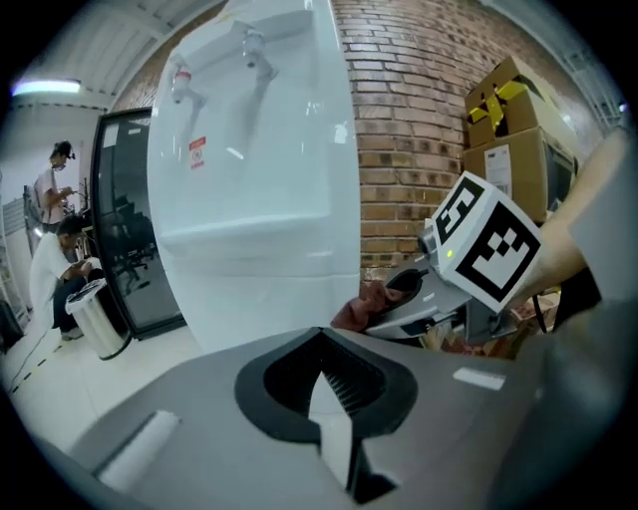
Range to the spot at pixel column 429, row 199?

45.2 centimetres.

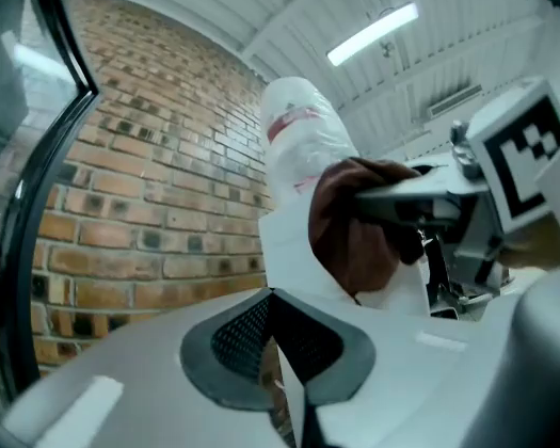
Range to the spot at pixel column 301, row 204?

30.6 centimetres.

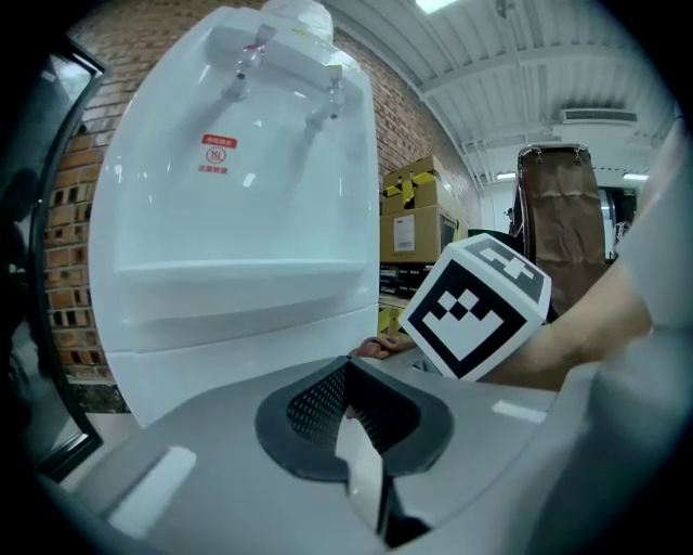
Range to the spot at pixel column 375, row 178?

21.2 centimetres.

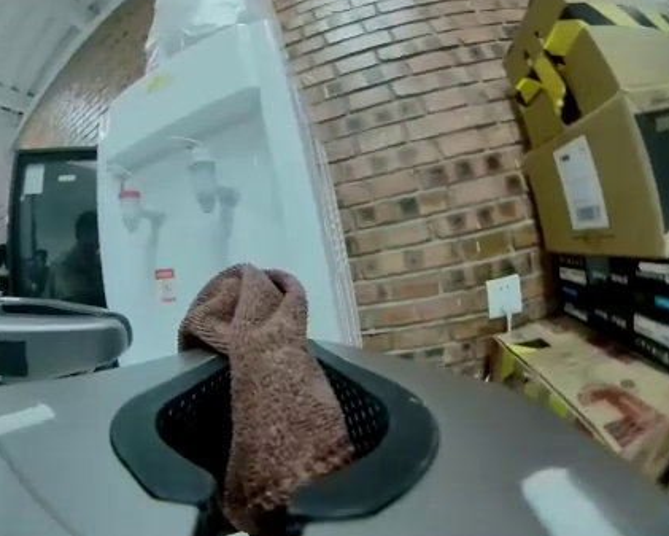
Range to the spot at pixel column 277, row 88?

17.8 centimetres.

